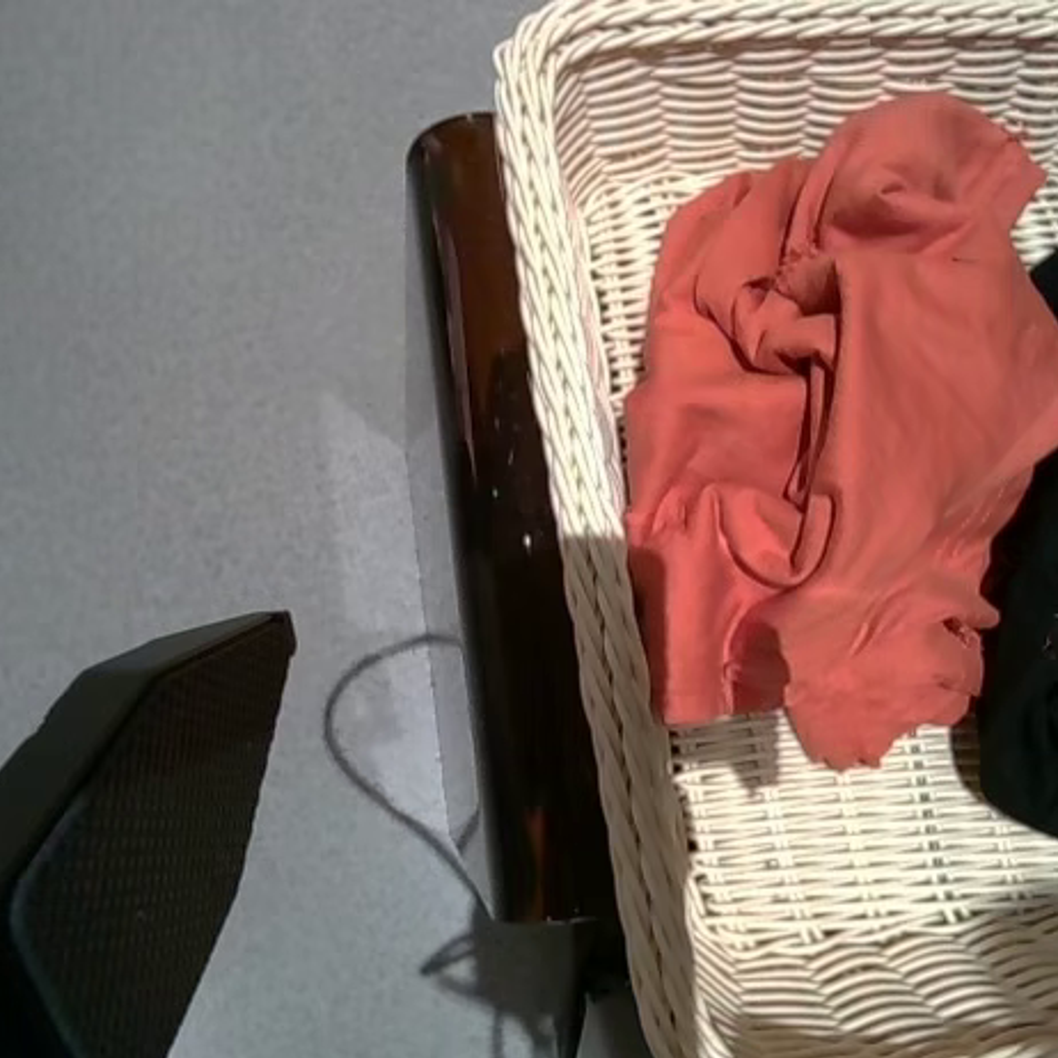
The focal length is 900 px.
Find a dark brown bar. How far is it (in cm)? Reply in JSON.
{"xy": [498, 525], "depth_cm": 28.5}
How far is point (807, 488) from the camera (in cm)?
24.6
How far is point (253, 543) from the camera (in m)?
0.649
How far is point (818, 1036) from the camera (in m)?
0.239
